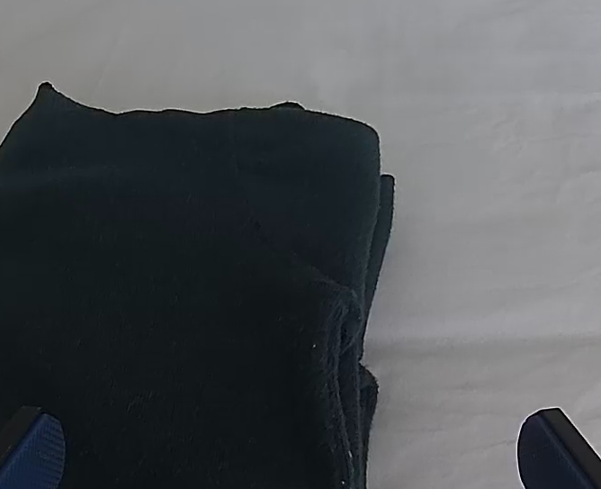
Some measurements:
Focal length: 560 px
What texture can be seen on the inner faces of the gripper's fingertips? Fine ridges
Where along the depth axis is the folded dark green garment seen at (162, 323), counting from the camera? Measure in meters. Around 0.239 m
Who's closer to the camera, the spot at (599, 294) or the spot at (27, 124)? The spot at (599, 294)
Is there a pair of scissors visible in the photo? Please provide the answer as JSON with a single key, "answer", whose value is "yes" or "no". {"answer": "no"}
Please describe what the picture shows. The picture shows a dark, folded piece of fabric lying on a pale cloth surface, with the blue and black tips of a gripper visible at the lower left and lower right.
